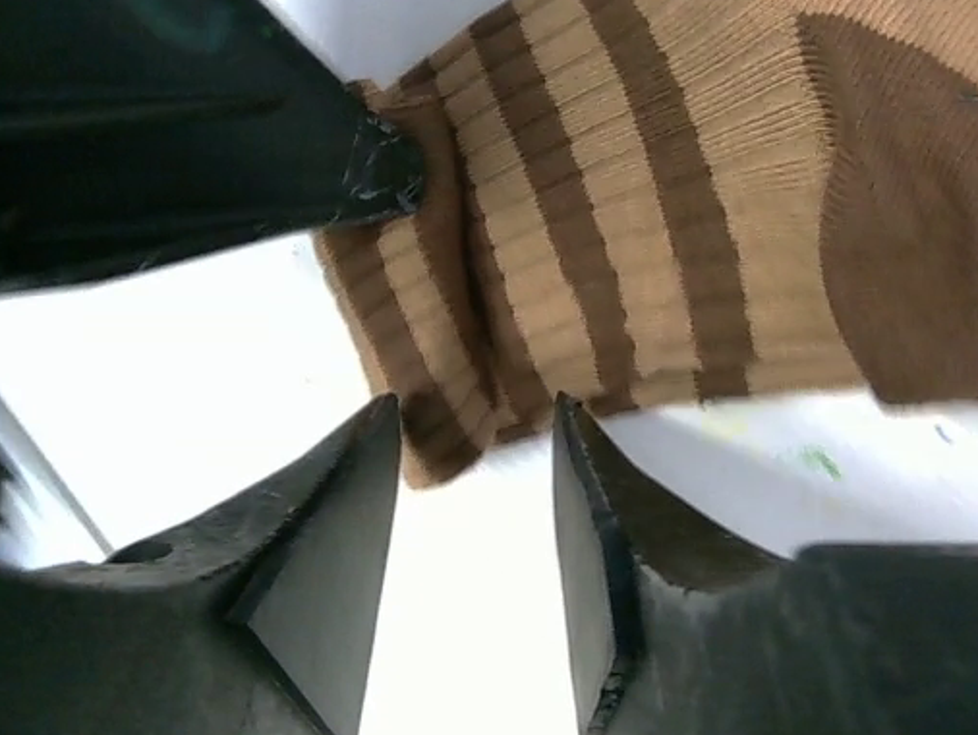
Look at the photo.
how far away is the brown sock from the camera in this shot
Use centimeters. 11.7
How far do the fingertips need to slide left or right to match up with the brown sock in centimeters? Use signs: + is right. 4.8
